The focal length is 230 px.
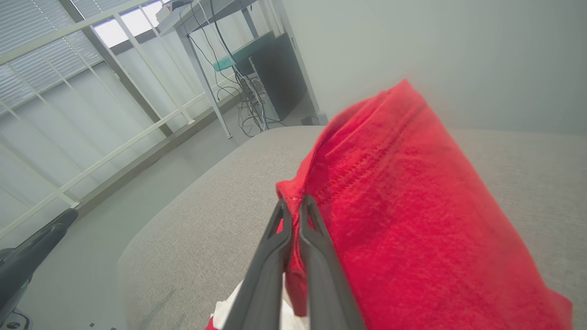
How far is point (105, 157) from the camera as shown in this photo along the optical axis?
5.835ft

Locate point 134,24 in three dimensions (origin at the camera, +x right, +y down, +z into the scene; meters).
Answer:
(-1.239, -1.243, 1.701)

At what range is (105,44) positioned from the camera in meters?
1.64

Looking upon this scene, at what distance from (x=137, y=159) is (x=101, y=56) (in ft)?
2.67

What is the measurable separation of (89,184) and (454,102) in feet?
7.74

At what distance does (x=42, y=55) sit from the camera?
1440mm

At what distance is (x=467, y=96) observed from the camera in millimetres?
550

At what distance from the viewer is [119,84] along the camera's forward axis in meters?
1.75

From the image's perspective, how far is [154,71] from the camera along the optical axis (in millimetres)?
1853

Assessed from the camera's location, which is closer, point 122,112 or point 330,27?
point 330,27

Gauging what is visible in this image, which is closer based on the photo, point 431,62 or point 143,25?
point 431,62

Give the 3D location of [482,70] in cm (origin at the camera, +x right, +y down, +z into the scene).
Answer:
(43.0, -25.7, 49.7)

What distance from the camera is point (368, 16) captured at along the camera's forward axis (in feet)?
1.93

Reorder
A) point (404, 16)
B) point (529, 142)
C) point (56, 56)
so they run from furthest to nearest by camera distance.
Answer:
point (56, 56) → point (404, 16) → point (529, 142)

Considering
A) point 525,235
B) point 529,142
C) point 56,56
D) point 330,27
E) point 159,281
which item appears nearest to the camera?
point 525,235

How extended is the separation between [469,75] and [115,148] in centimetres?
227.0

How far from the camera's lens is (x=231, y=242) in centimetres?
36.5

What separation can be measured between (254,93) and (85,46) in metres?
1.35

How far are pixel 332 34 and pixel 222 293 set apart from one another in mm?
749

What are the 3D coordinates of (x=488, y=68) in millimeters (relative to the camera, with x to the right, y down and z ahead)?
(435, -258, 488)

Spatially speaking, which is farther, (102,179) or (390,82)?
(102,179)

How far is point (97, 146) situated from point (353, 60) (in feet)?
6.62

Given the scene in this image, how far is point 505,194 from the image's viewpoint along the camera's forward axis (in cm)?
23.4
